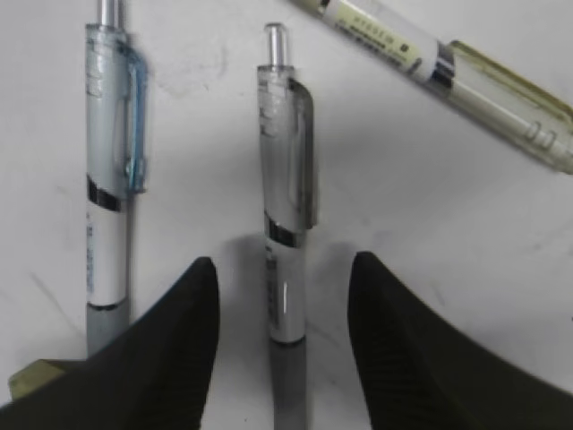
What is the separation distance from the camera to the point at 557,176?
0.13m

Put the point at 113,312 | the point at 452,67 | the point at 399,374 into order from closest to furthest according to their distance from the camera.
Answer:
the point at 399,374
the point at 452,67
the point at 113,312

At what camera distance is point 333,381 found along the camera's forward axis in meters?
0.15

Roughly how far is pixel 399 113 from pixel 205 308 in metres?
0.07

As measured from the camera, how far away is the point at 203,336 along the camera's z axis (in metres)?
0.10

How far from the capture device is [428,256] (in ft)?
0.44

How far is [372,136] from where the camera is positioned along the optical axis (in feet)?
0.42

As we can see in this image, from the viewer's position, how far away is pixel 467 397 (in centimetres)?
6.1

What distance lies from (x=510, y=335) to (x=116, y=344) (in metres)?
0.12

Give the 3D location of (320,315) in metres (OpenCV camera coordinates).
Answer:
(0.011, 0.038, 0.142)

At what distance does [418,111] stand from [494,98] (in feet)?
0.06

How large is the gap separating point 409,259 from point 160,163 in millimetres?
81

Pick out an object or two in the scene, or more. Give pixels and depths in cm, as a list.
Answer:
- grey pen [287, 179]: 12.3 cm

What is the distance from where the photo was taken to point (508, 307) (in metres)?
0.14

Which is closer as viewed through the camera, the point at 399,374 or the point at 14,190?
the point at 399,374

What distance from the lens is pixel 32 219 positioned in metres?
0.14

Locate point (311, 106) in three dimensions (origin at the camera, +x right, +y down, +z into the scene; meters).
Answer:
(0.006, -0.026, 0.124)
